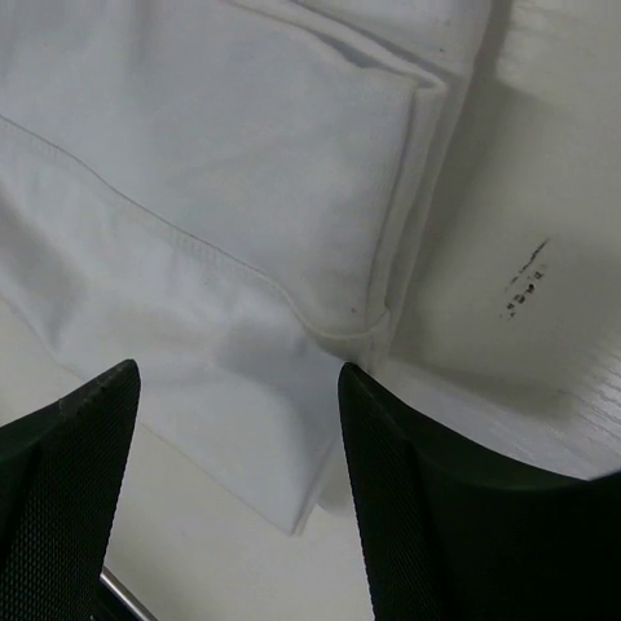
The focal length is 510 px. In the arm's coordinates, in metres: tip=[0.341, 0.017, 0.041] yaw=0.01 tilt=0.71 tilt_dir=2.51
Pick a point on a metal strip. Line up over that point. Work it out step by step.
Metal strip: at (111, 582)
Where the gripper would land: (276, 341)
Error right in the image ≈ -0.141 m
Error up in the image ≈ -0.253 m
Image right, in the arm's axes = (cos(yaw), sin(yaw)) = (cos(0.01), sin(0.01)) = (1.000, 0.010)
Image up, in the arm's axes = (-sin(yaw), cos(yaw)) = (-0.010, 1.000)
Move = error right · image right + error up · image up = -0.141 · (1.000, 0.010) + (-0.253) · (-0.010, 1.000) = (-0.138, -0.254) m
Target = tip + move = (0.341, 0.017) + (-0.138, -0.254) = (0.203, -0.237) m
Length of the move = √((-0.138)² + (-0.254)²) = 0.289 m
Lined up to begin with (within 0.02 m)? 0.289 ≥ 0.02, so no
